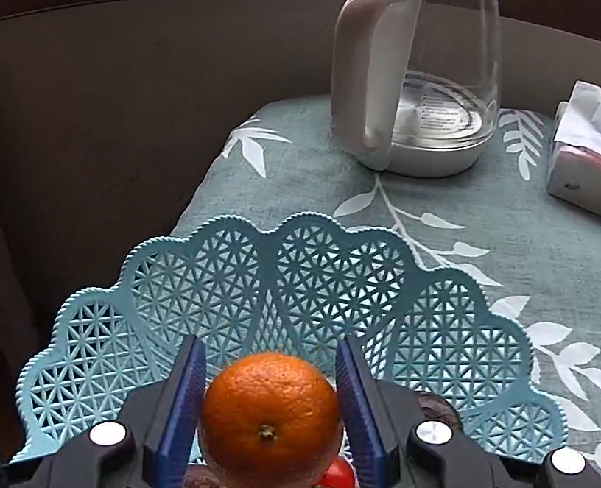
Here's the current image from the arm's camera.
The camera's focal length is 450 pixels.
Q1. How much greater is the camera distance to the surface at 400,141 than to the surface at 244,337?
A1. 5.5 inches

Q2. Distance of the surface at 451,121 from camera < 40 inches? Answer yes or no.
A2. yes

Q3. The surface at 116,257 — depth?
A3. 34.1 inches

Q4. Between the surface at 557,375 and the surface at 539,138, which is at greater depth?
A4. the surface at 539,138

Q5. Estimate how far from the lens the surface at 32,370 is.
A5. 5.7 inches

